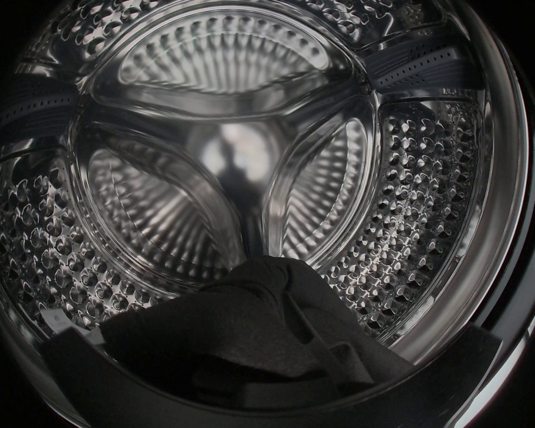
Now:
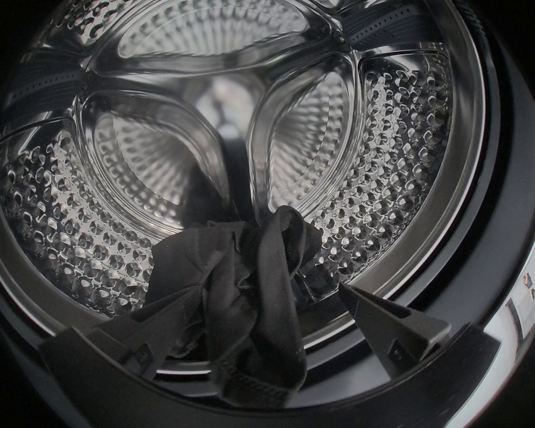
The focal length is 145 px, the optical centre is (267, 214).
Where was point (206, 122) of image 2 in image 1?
[214, 179]
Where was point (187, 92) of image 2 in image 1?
[192, 140]
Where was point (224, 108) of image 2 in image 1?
[236, 165]
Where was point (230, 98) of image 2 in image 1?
[243, 153]
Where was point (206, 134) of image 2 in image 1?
[213, 192]
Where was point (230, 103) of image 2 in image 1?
[242, 159]
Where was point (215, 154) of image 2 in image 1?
[222, 214]
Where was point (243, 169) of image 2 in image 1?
[252, 230]
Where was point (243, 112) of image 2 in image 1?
[256, 169]
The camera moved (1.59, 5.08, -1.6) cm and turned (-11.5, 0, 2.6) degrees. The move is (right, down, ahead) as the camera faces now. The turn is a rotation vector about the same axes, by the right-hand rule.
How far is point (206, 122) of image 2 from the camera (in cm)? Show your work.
Match in image 1: (214, 179)
Lens distortion: too large to triangulate
Depth ≈ 15.6 cm
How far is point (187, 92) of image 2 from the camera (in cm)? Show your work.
Match in image 1: (192, 140)
Lens distortion: too large to triangulate
Depth ≈ 12.7 cm
